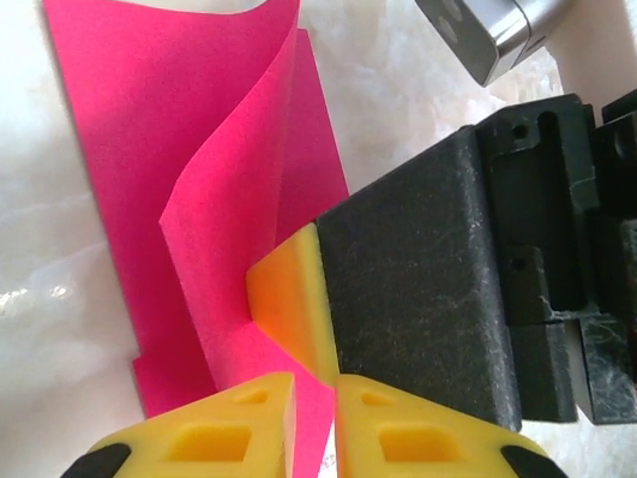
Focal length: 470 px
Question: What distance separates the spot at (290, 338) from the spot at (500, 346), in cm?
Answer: 5.0 centimeters

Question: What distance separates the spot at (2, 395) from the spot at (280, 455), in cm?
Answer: 7.1 centimeters

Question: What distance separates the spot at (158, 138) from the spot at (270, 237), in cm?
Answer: 4.8 centimeters

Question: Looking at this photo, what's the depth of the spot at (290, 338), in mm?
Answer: 114 millimeters

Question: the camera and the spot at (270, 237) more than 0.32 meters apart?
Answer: No

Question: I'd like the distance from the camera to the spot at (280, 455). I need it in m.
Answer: 0.066 meters

